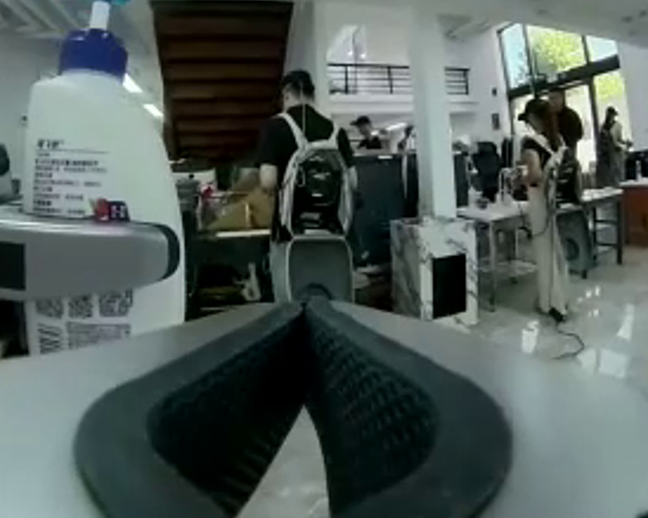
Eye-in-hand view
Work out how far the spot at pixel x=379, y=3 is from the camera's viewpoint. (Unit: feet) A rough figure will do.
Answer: 8 ft
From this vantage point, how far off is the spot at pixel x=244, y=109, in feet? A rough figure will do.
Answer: 12 ft
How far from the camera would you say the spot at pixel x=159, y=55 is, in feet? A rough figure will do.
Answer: 9 ft
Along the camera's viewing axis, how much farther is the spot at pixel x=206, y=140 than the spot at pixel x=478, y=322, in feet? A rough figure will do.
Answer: 4 ft
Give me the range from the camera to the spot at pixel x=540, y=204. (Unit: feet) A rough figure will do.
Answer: 8 ft
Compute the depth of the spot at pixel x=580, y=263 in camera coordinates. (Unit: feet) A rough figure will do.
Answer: 8 ft
